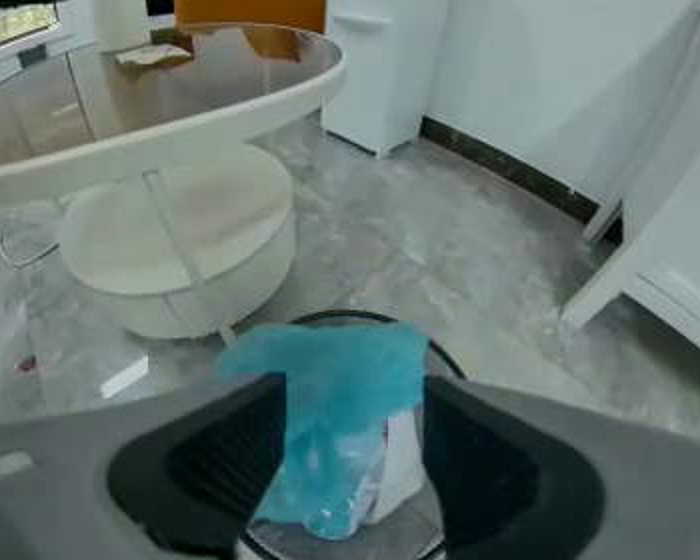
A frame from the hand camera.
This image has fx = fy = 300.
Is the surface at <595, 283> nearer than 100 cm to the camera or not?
yes
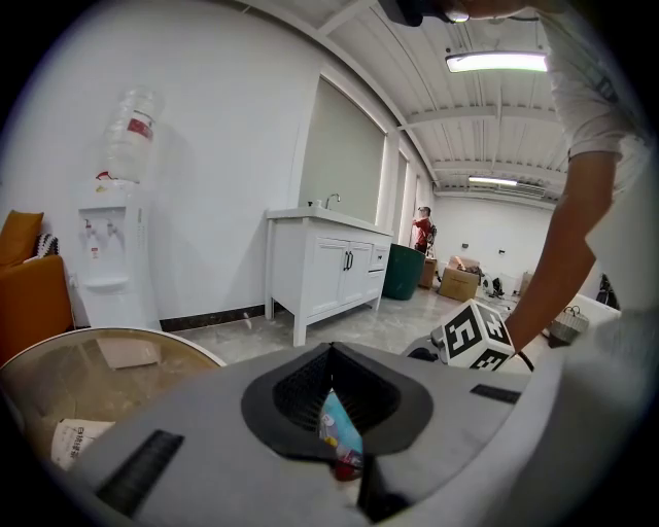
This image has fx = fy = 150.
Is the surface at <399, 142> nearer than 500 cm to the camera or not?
yes
